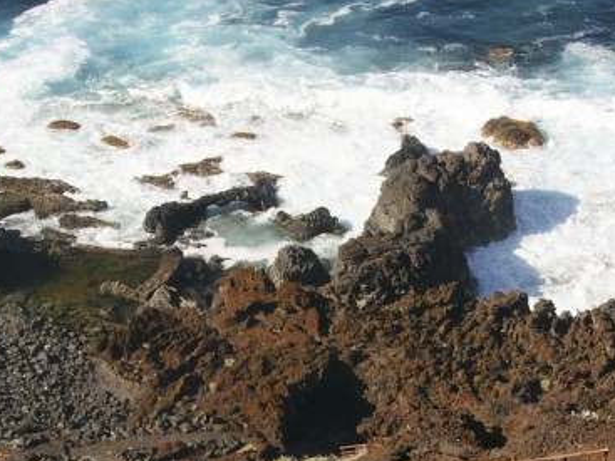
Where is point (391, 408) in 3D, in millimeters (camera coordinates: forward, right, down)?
(21903, 1760, 3765)

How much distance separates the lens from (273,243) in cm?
2885

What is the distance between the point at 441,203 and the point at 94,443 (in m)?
11.7

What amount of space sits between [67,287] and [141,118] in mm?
9190

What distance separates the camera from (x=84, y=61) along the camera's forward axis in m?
38.1

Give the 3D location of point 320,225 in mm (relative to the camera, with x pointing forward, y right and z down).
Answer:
(29088, 343, -100)

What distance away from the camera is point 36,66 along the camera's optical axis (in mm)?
37547

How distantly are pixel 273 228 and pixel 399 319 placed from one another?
6.32 meters

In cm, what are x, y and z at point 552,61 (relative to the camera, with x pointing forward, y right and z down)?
(3812, 852, -583)

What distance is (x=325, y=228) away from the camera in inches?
1147

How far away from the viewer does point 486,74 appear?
122 ft

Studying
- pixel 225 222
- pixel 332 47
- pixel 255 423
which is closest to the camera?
pixel 255 423

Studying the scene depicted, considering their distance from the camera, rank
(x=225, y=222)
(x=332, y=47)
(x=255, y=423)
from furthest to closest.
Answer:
(x=332, y=47) → (x=225, y=222) → (x=255, y=423)

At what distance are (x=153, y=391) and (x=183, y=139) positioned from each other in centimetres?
1251

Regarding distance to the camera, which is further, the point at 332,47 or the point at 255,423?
the point at 332,47

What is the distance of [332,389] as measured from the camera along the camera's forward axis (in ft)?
74.9

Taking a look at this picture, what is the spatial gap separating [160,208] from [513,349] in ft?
35.5

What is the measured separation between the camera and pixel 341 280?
25377 mm

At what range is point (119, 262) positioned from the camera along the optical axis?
92.0 feet

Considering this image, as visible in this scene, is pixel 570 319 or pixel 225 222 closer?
pixel 570 319

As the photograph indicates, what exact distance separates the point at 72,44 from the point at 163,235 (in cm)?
1359

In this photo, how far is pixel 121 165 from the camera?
32.2 metres
